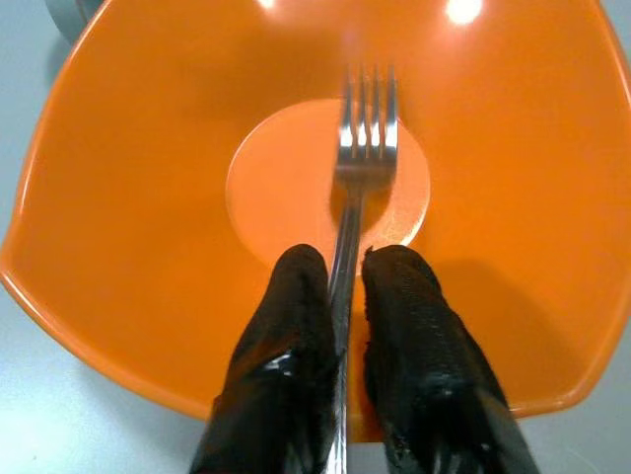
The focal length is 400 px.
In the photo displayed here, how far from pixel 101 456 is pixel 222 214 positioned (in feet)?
0.312

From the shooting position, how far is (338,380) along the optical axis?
0.079 metres

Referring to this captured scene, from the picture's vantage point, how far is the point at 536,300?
0.350 ft

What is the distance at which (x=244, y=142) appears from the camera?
173 millimetres

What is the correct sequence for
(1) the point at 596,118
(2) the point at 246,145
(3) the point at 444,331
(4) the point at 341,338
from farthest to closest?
(2) the point at 246,145 > (1) the point at 596,118 > (4) the point at 341,338 > (3) the point at 444,331

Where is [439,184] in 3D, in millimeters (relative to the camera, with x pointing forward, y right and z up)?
(153, 47, 19)

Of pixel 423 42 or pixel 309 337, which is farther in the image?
pixel 423 42

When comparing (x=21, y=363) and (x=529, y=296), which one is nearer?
(x=529, y=296)

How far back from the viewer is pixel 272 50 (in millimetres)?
161

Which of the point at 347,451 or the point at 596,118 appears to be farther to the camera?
the point at 596,118

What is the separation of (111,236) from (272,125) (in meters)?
0.080

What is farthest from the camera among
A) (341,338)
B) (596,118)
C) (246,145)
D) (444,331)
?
(246,145)

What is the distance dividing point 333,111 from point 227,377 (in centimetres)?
12.9

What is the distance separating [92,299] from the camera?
0.113 m

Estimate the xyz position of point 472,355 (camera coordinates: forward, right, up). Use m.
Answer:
(0.063, 0.024, -0.019)

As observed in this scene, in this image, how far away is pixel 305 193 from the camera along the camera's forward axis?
16.4 centimetres

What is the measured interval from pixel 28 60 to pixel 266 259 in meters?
0.169

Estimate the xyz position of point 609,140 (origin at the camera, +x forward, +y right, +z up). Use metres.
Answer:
(0.116, 0.086, 0.027)

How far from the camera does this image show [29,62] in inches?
8.04

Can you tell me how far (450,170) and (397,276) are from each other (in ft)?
0.283

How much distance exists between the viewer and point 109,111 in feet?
0.452

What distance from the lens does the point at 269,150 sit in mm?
171

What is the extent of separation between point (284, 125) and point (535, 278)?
4.45 inches
